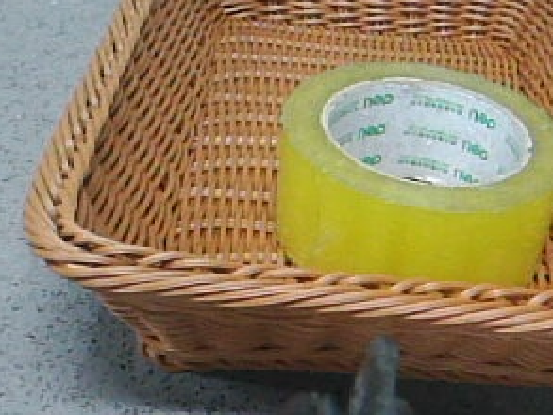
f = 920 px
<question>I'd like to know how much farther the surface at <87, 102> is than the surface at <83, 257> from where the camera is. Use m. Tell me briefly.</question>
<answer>Estimated 0.077 m.</answer>
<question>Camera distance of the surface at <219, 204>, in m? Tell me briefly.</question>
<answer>I'd estimate 0.396 m.</answer>
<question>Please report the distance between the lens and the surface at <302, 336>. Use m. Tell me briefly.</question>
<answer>I'd say 0.296 m.</answer>
